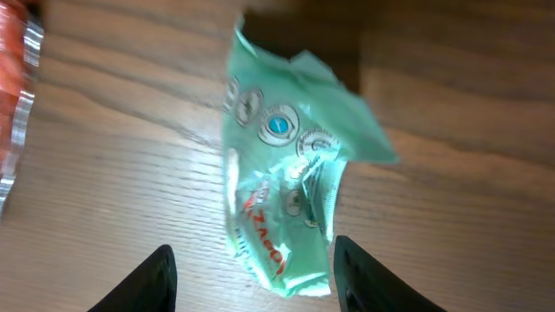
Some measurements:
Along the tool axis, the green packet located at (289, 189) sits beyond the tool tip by 0.027 meters.
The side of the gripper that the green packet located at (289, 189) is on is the right.
